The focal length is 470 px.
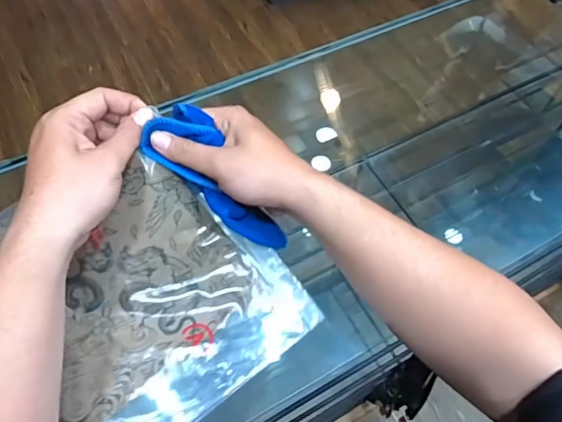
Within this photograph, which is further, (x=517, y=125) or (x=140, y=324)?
(x=517, y=125)

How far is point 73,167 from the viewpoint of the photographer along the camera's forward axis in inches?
14.38

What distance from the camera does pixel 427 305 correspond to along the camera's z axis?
39.2 centimetres

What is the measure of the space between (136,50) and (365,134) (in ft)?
4.323

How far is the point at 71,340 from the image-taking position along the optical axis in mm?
462

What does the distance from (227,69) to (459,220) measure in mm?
1378

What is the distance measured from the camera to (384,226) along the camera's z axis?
15.92 inches

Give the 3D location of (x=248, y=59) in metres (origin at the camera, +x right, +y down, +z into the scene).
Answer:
(-0.174, -0.808, 2.491)

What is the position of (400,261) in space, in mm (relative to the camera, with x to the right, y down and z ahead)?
(100, 42, 398)

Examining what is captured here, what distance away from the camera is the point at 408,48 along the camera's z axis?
2.397 metres

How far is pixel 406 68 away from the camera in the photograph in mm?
2411

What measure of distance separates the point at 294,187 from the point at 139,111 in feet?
0.508

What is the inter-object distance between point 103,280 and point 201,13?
252.5 cm

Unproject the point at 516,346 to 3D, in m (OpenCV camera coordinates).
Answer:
(0.178, 0.102, 0.359)

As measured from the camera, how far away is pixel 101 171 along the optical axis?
1.229 feet

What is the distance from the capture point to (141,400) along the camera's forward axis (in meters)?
0.439

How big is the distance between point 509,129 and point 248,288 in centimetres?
152.2

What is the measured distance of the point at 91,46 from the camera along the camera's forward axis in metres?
2.558

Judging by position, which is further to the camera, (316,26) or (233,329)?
(316,26)

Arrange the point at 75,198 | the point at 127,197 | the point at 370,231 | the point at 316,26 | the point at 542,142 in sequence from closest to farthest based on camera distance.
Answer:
the point at 75,198 → the point at 370,231 → the point at 127,197 → the point at 542,142 → the point at 316,26

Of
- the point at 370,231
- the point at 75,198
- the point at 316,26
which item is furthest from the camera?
the point at 316,26

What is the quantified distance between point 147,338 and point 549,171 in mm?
1654
